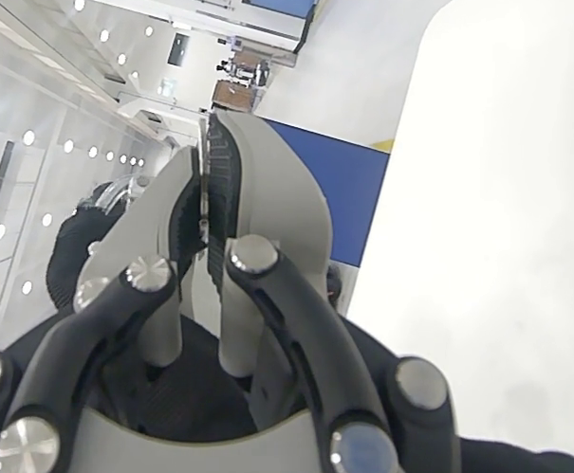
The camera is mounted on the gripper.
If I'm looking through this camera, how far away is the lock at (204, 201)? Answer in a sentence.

From where the picture was taken, the lock at (204, 201) is about 12.1 cm away.

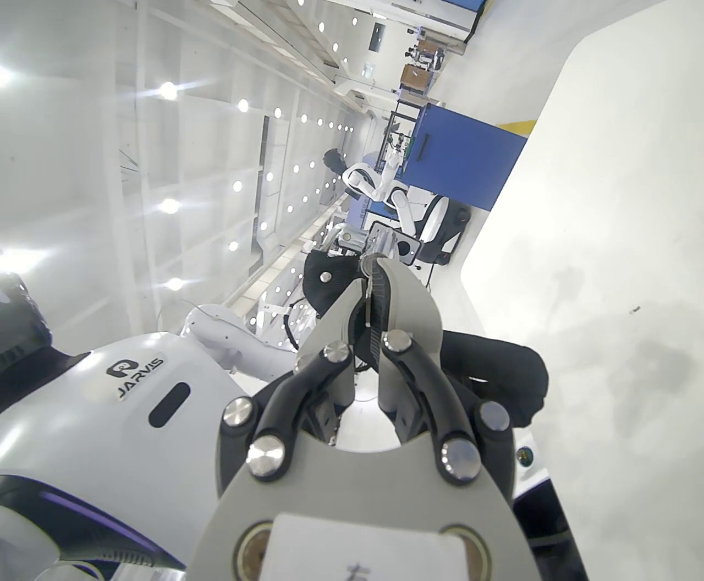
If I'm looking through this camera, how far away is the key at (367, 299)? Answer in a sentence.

From where the picture was taken, the key at (367, 299) is about 12.4 cm away.

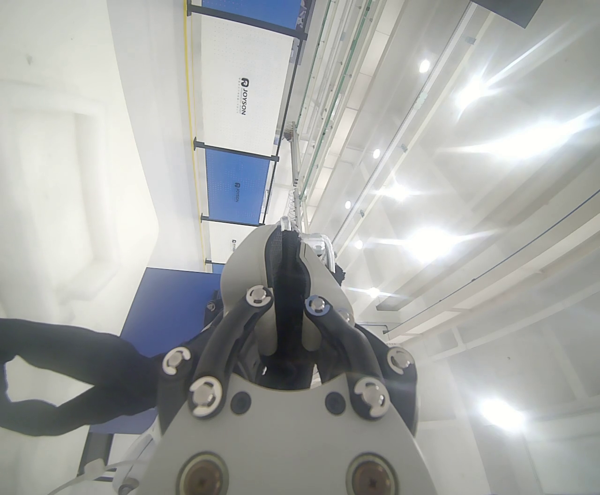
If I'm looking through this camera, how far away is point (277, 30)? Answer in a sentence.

From where the picture was taken, point (277, 30) is about 212.0 cm away.

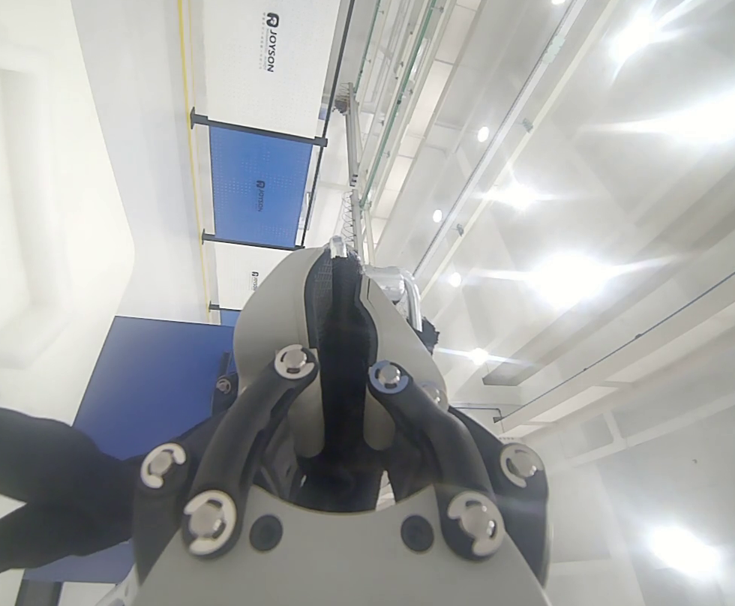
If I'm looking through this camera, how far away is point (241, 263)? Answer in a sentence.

From where the picture was taken, point (241, 263) is about 402.9 cm away.

